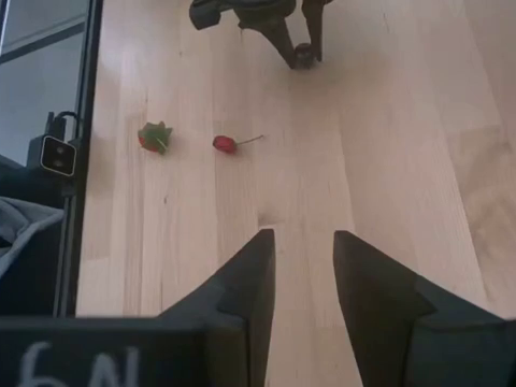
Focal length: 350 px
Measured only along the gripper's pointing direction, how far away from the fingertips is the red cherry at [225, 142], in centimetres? about 26.9 centimetres
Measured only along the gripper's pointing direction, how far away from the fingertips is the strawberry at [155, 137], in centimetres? about 29.8 centimetres
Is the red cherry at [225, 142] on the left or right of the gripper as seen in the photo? left
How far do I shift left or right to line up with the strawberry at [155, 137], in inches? left by 5.7 inches
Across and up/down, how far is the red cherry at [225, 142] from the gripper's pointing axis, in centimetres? left by 6.2 centimetres; down by 2.4 centimetres
